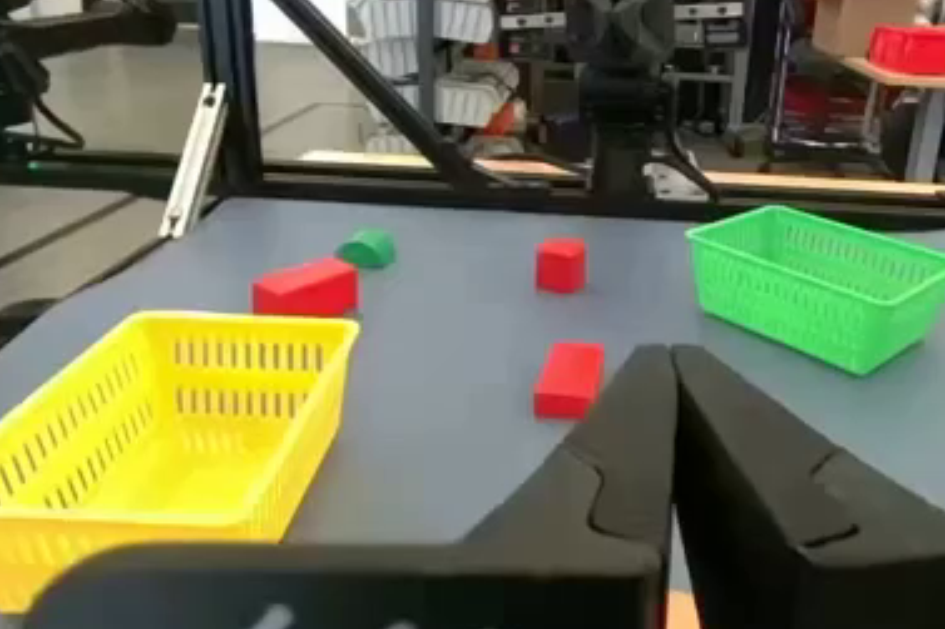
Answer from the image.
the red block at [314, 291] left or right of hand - left
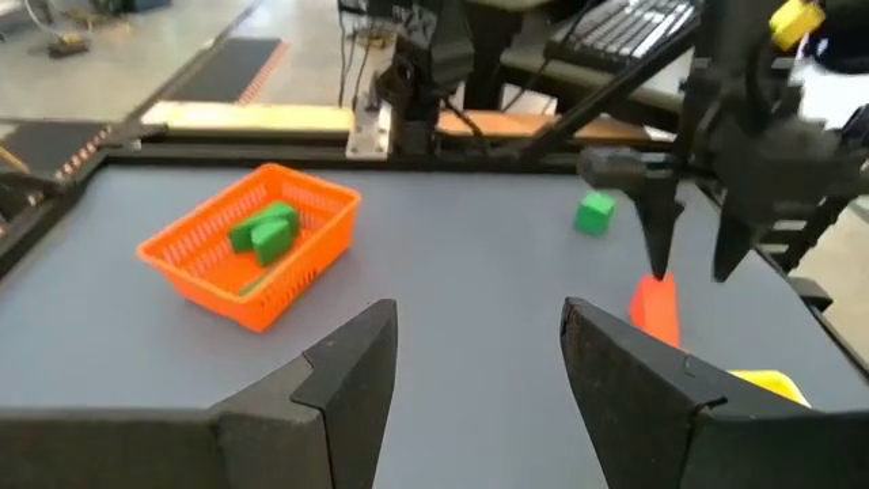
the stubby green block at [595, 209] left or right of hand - right
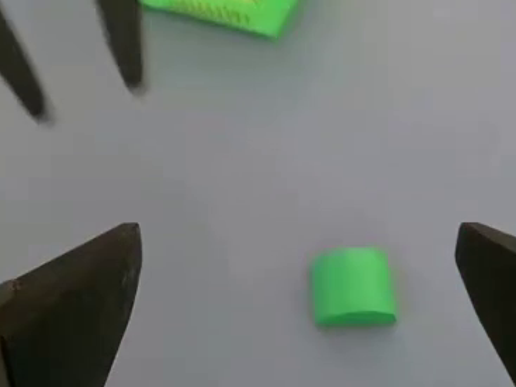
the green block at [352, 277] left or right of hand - right
